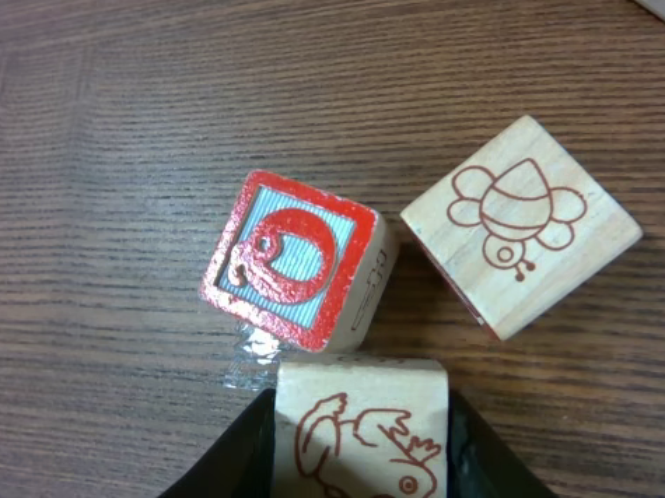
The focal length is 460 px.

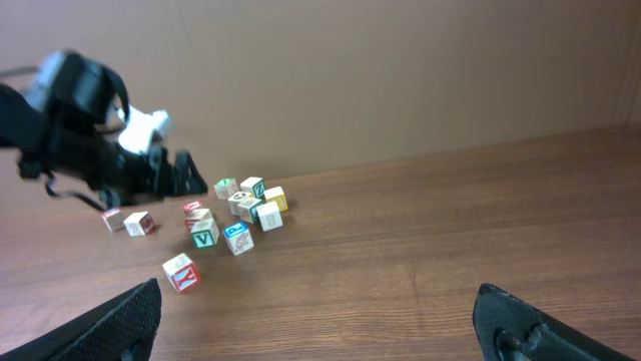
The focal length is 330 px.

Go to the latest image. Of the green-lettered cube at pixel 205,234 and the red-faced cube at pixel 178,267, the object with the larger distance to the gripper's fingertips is the green-lettered cube.
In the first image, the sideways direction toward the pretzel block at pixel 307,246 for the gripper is left.
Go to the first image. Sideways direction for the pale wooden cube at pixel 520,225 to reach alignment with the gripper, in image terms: left.
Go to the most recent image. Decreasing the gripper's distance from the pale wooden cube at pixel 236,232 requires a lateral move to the left.
